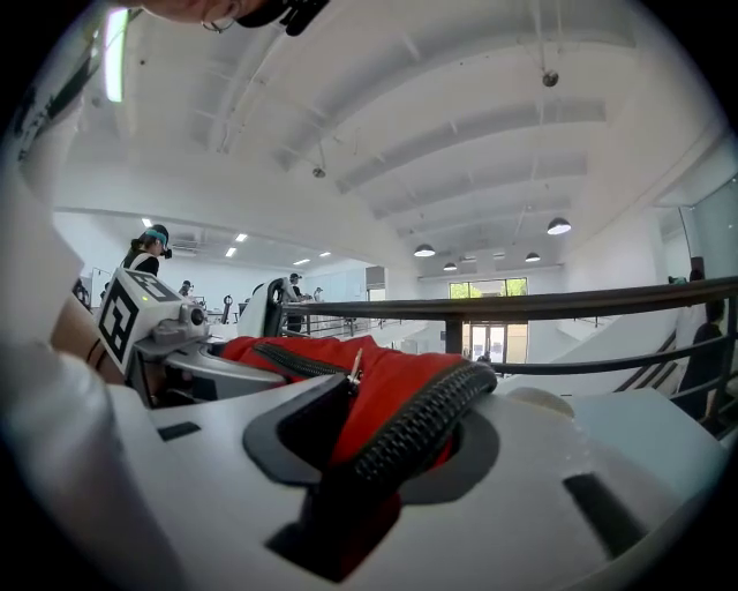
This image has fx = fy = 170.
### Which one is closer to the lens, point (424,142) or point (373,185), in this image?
point (424,142)

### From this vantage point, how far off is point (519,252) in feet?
15.2

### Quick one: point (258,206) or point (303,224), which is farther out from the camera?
point (303,224)

